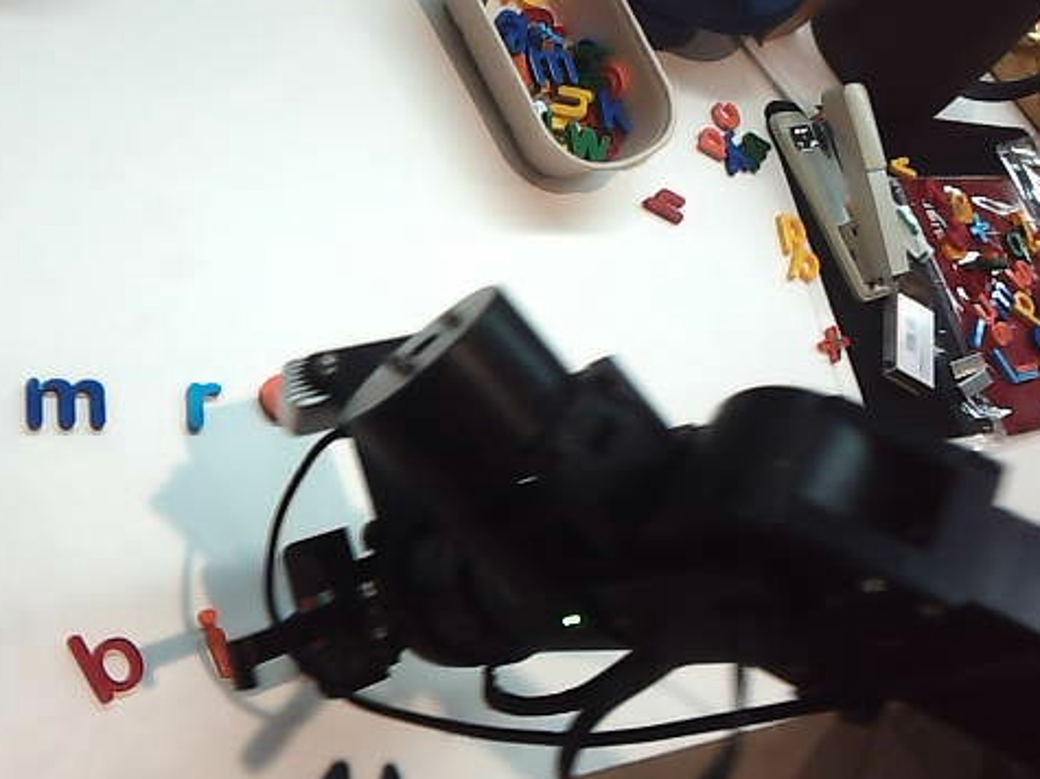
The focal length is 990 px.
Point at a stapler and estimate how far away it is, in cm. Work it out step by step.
Location: (830, 154)
Opposite edges: (820, 118), (871, 297)
Apparent span = sqrt((871 - 820)^2 + (297 - 118)^2) = 186 px
True span: about 14.5 cm
Depth = focal length * true span / apparent span = 990 * 14.5 / 186 = 77.2 cm
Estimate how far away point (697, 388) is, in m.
0.649
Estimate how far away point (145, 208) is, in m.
0.509
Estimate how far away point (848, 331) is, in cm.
73.4
